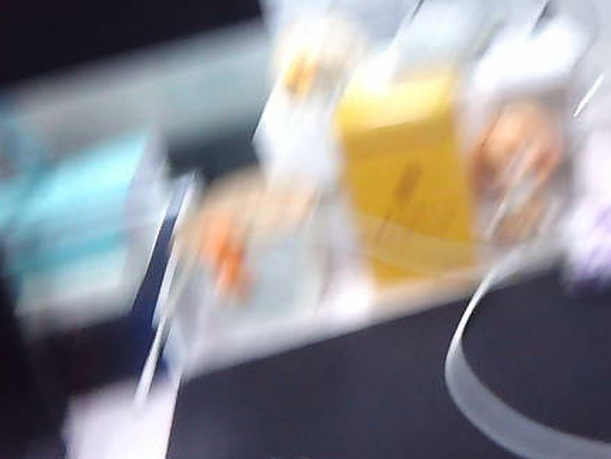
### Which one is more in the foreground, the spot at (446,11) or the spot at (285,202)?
spot at (285,202)

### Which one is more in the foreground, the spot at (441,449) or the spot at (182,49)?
spot at (441,449)

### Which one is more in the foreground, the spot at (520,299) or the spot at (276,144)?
spot at (520,299)

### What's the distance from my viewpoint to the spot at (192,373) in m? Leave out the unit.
0.448

